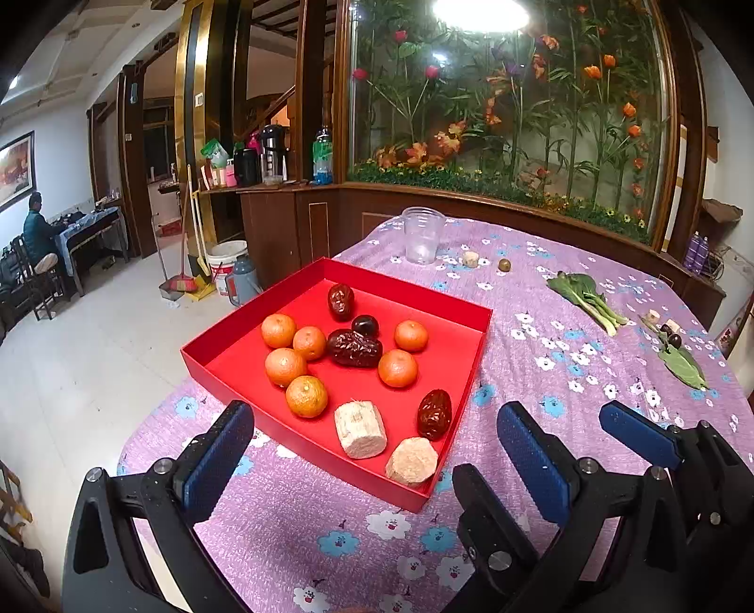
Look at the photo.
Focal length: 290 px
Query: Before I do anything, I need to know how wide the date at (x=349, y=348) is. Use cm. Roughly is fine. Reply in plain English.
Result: From the image, the width of the date at (x=349, y=348) is estimated at 3cm.
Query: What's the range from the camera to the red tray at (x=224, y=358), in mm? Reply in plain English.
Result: Measured from the camera, the red tray at (x=224, y=358) is 263mm away.
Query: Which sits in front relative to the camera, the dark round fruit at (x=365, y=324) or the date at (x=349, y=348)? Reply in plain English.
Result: Checking the dark round fruit at (x=365, y=324) against the date at (x=349, y=348), the one with less depth is the date.
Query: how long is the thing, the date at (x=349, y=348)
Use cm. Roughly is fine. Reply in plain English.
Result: The longest visible dimension of the date at (x=349, y=348) is 5cm.
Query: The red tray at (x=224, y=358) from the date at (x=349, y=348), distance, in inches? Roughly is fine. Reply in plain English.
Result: The vector from the red tray at (x=224, y=358) to the date at (x=349, y=348) has a length of 5in.
